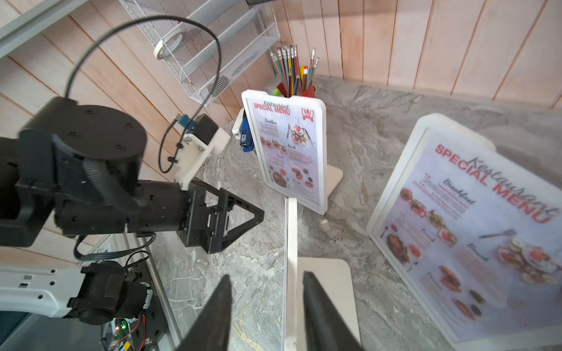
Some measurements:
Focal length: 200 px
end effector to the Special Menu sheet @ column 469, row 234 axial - 80 mm
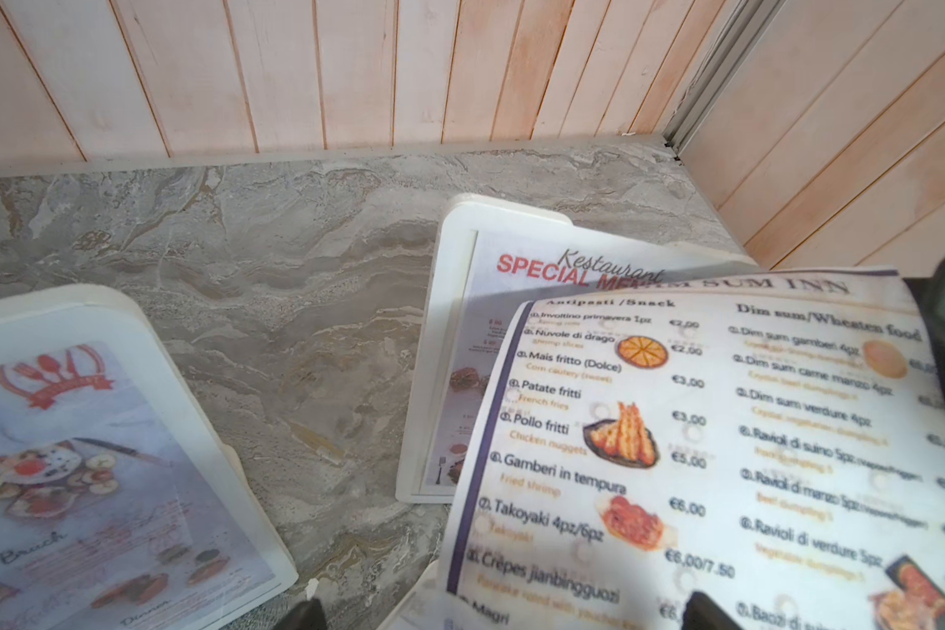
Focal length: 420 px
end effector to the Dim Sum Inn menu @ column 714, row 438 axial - 48 mm
